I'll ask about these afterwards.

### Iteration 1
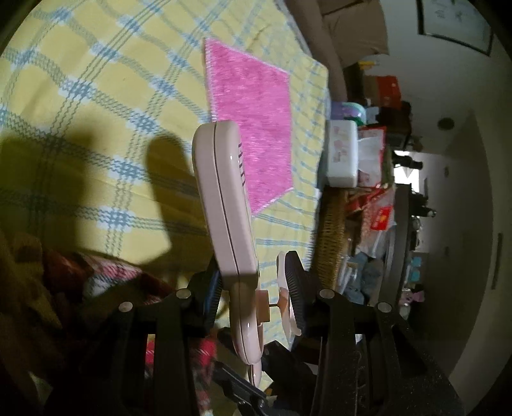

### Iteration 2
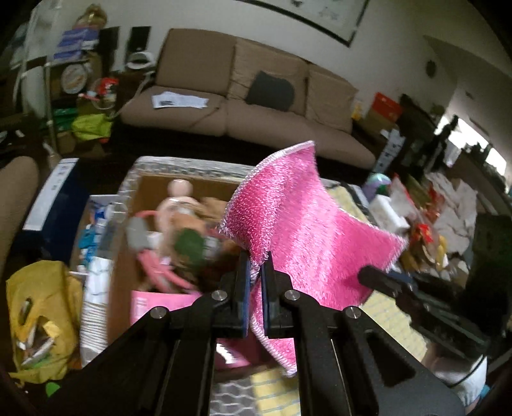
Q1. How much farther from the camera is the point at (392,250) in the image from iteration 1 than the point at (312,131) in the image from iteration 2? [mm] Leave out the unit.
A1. 286

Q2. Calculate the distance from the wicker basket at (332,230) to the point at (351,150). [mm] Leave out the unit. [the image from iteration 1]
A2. 198

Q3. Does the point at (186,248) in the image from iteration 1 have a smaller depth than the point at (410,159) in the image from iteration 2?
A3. Yes

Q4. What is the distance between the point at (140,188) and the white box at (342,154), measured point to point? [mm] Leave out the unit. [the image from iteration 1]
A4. 446

